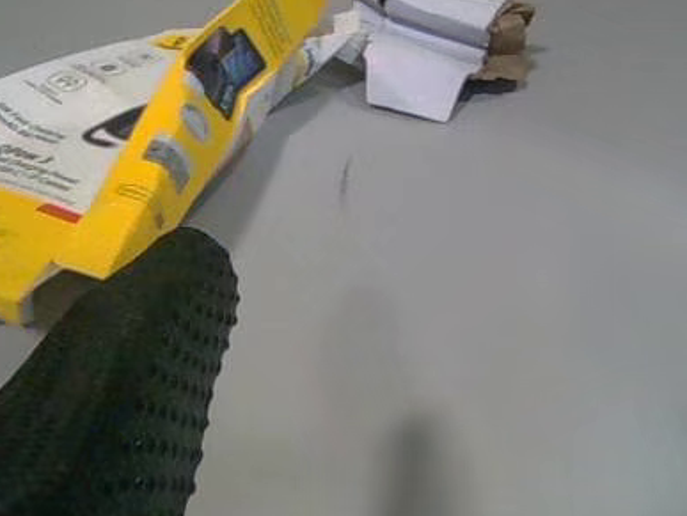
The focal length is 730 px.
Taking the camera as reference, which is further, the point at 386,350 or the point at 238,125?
the point at 238,125

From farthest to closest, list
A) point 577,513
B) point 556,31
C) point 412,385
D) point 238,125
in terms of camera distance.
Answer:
point 556,31 > point 238,125 > point 412,385 > point 577,513

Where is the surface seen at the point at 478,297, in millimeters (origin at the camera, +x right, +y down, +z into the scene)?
(40, 12, 214)

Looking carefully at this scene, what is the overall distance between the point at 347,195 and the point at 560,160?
8.3 centimetres

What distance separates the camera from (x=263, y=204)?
26.6cm

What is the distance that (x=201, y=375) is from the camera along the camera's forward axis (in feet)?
0.30

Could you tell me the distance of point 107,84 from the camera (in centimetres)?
29.4

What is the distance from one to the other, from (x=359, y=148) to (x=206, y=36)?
74mm

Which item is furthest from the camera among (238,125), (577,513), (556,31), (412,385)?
(556,31)

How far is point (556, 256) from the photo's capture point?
22.6 cm

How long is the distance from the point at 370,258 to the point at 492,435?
3.07 inches

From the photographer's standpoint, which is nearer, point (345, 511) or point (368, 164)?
point (345, 511)

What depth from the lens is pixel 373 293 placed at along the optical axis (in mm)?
221

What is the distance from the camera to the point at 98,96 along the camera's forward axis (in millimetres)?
286

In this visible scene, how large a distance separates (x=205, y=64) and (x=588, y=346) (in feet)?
0.52

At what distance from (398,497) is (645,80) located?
0.784ft

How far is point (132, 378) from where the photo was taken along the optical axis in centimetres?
7.1

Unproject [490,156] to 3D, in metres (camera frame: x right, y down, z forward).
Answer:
(0.058, -0.040, 0.277)

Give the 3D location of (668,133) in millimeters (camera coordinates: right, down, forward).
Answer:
(131, -50, 279)

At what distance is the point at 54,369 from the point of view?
70 millimetres

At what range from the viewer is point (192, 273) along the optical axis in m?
0.09

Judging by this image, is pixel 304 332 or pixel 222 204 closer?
pixel 304 332

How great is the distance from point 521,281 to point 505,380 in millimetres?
41
